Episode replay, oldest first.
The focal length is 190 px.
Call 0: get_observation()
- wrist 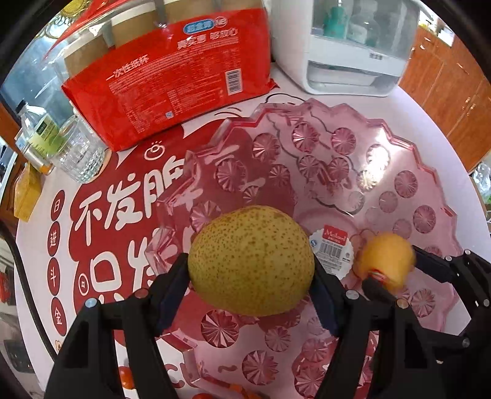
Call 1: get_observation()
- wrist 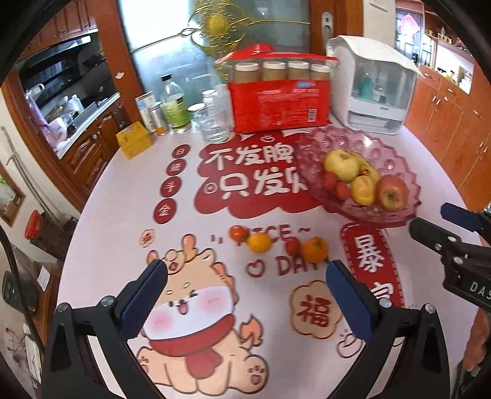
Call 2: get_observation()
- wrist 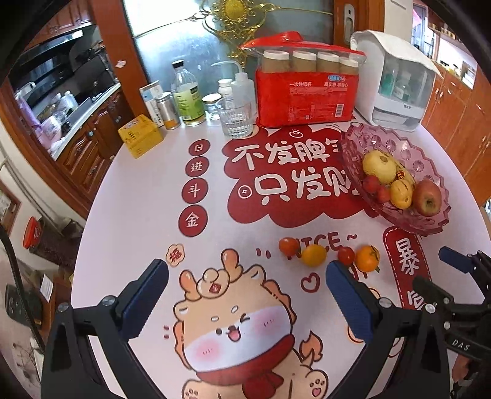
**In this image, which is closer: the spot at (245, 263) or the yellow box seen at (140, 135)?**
the spot at (245, 263)

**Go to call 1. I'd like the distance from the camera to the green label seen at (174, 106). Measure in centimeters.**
46.9 centimeters

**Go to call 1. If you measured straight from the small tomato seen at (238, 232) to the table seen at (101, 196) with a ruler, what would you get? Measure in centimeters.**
42.1 centimeters

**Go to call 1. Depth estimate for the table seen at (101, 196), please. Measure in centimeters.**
42.1 centimeters

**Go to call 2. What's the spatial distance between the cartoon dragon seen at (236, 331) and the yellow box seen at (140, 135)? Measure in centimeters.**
49.8 centimeters

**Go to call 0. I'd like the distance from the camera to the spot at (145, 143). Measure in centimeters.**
24.3 centimeters

